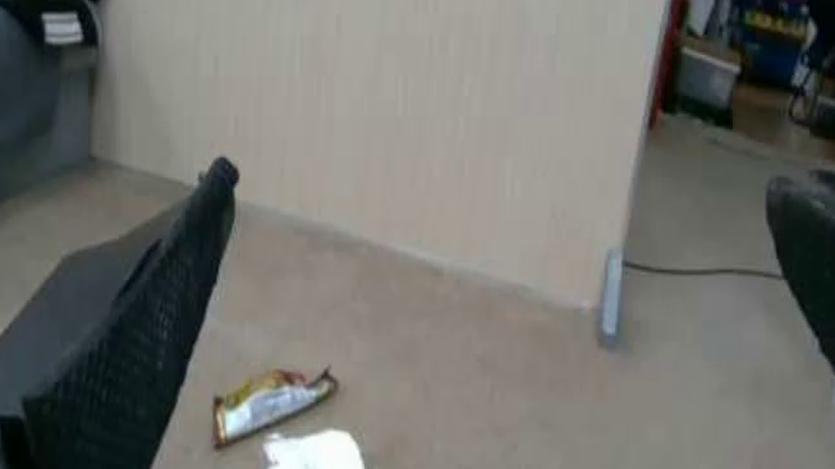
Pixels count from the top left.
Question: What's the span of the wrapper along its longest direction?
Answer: Around 0.182 m long.

